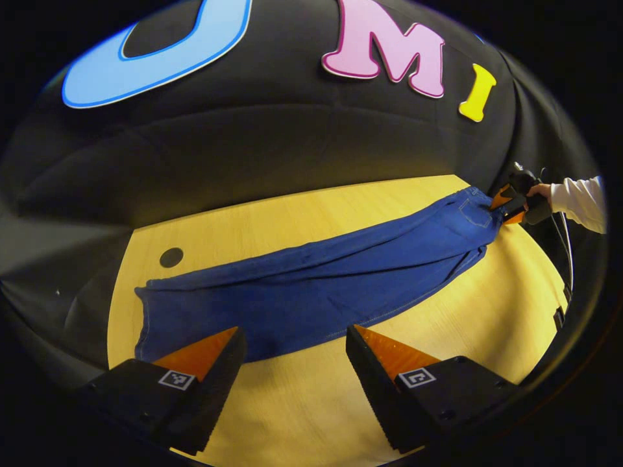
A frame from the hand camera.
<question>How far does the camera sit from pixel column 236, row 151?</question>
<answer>approx. 30.4 centimeters</answer>
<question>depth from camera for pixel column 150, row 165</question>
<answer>approx. 24.9 centimeters</answer>
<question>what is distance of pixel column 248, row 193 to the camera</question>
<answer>approx. 41.8 centimeters</answer>
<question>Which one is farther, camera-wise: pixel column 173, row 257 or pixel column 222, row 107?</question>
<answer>pixel column 173, row 257</answer>
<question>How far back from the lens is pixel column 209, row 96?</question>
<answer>approx. 19.9 centimeters</answer>
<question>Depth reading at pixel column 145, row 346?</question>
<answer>approx. 18.4 centimeters</answer>
